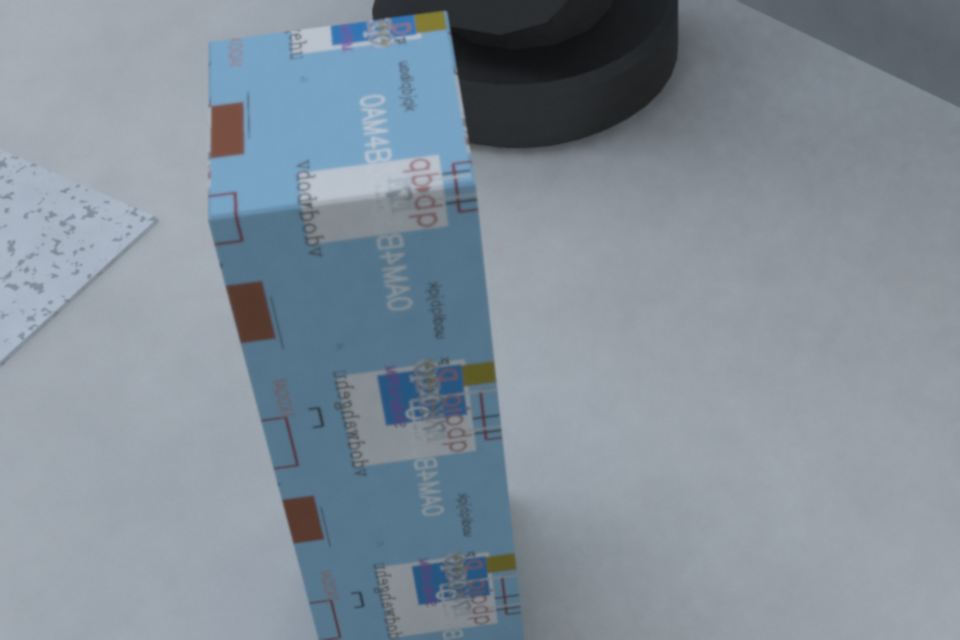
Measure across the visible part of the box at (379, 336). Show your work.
Real size ≈ 6.5 cm
Edge pixels: (243, 352), (490, 324)
Apparent size = √((490 − 243)² + (352 − 324)²) = 249 px
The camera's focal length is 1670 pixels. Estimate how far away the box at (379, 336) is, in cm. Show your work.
Distance from the camera = focal length × real size / apparent size = 1670 × 6.5 / 249 = 43.6 cm
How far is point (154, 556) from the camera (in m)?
0.595
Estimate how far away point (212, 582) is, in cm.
58.5
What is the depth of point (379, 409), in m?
0.456
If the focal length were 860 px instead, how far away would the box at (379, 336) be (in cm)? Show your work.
Distance from the camera = focal length × real size / apparent size = 860 × 6.5 / 249 = 22.4 cm
